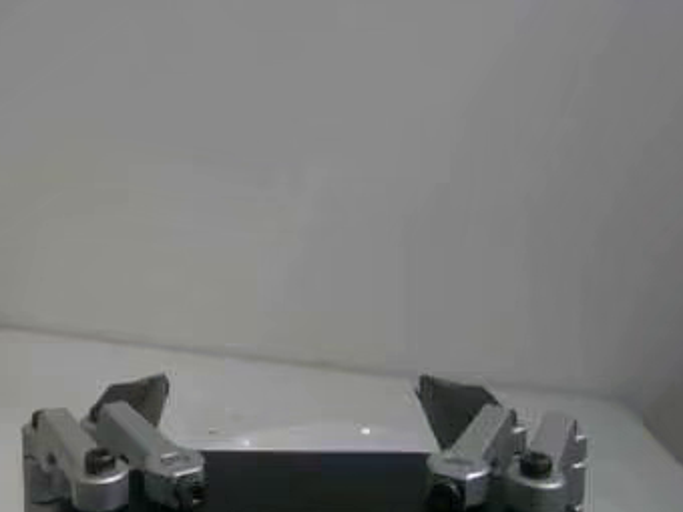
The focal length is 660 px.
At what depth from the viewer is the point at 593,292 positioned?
635 millimetres

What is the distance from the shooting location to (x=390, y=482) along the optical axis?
0.161 metres

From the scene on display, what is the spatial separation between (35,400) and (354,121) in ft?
1.192

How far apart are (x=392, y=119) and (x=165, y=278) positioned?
265mm

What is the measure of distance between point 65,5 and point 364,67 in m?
0.284

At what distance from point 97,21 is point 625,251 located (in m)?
0.527

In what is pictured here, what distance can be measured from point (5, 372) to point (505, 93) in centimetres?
50.4

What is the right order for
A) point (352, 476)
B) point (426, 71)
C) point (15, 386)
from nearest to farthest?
point (352, 476), point (15, 386), point (426, 71)

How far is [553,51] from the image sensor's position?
58.4 cm

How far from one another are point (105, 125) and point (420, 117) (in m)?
0.295

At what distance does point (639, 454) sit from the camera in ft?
1.819

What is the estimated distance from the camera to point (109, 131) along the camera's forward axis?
1.979 feet

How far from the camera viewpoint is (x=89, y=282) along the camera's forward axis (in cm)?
63.7

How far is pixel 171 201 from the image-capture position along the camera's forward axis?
2.026 feet

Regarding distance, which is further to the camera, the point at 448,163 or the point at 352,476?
the point at 448,163

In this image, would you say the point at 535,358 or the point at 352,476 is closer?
the point at 352,476

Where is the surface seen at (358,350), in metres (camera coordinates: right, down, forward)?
(0.014, 0.091, 0.648)

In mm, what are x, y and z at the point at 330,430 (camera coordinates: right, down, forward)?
(-10, 139, 532)

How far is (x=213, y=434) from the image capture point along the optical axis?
1.636 ft

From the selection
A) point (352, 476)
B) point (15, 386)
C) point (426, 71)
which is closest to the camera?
point (352, 476)

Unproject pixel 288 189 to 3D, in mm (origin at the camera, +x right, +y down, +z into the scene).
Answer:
(-51, -62, 614)

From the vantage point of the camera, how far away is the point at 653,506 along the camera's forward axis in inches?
18.93
